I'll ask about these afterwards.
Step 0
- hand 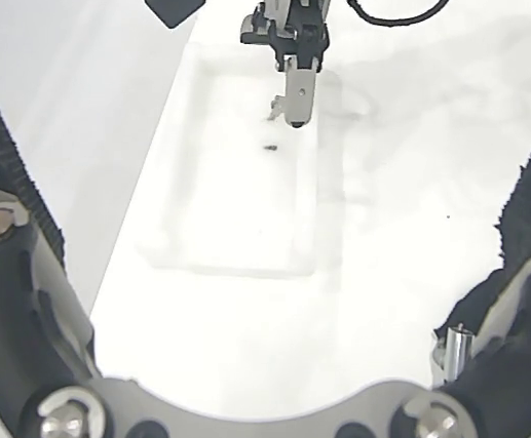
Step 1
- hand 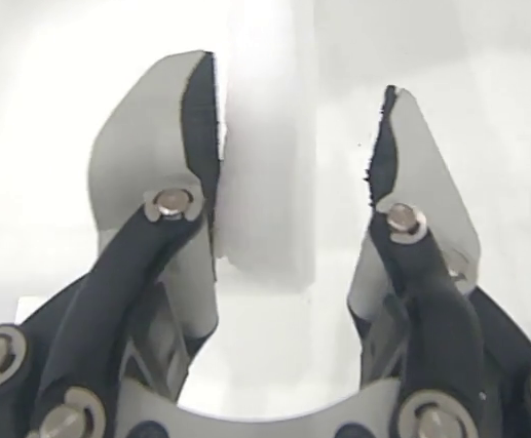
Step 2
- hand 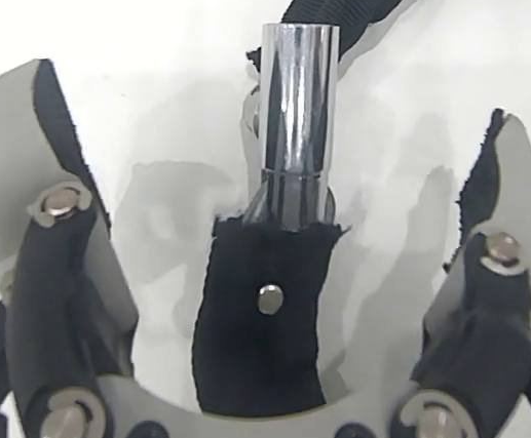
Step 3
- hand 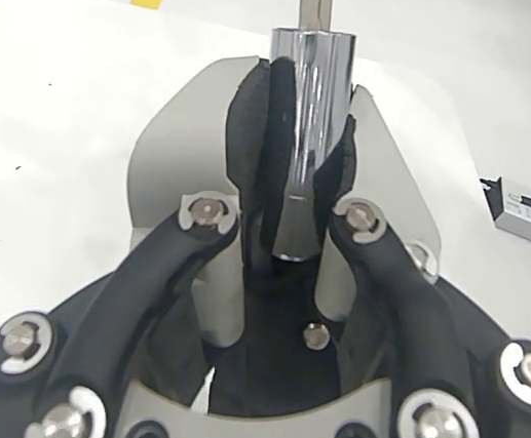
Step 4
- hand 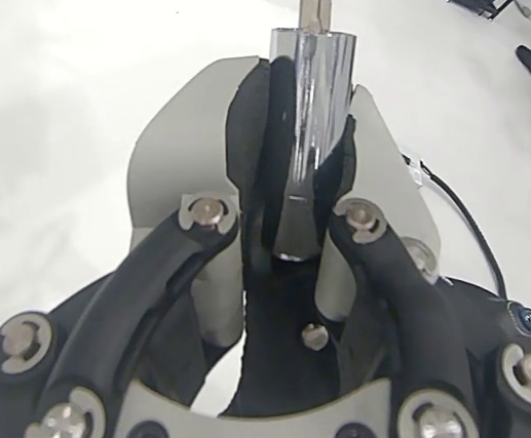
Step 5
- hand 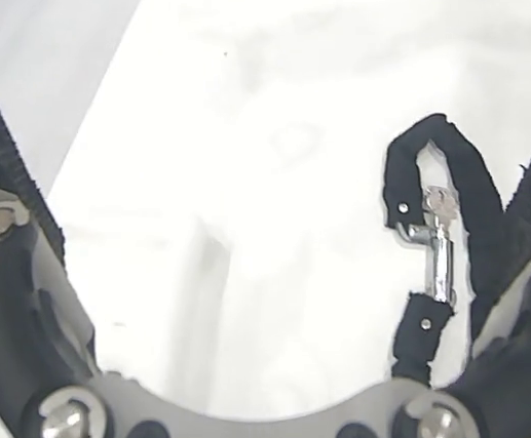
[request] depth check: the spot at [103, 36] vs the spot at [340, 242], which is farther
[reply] The spot at [103, 36].
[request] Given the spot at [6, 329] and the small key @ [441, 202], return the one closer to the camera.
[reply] The spot at [6, 329].
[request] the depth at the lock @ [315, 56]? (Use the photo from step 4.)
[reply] 3.7 inches.
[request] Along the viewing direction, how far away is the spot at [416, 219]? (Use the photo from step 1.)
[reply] 3.6 inches.
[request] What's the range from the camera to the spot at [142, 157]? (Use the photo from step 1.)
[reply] 3.8 inches.
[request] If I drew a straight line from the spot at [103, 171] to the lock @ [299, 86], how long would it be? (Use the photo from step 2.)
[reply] 2.9 inches.
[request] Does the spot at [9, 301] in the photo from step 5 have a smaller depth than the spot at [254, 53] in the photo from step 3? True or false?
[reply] True.
